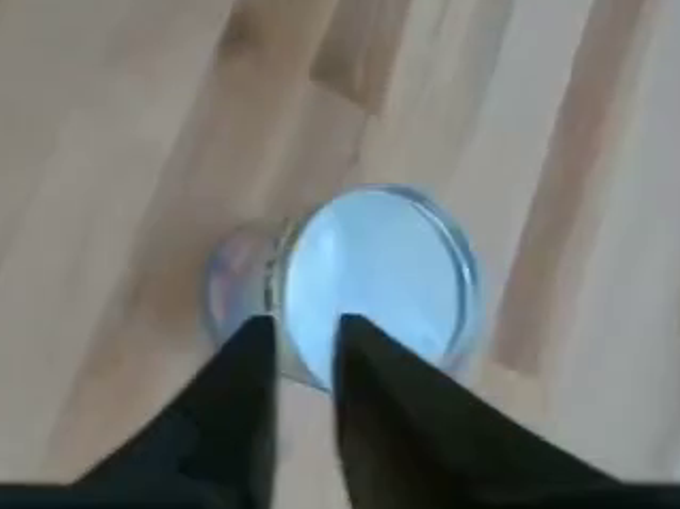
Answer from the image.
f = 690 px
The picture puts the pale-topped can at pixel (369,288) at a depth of 8.5 in.
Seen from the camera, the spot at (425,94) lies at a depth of 13.3 in.
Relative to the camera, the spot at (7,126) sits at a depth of 10.0 in.
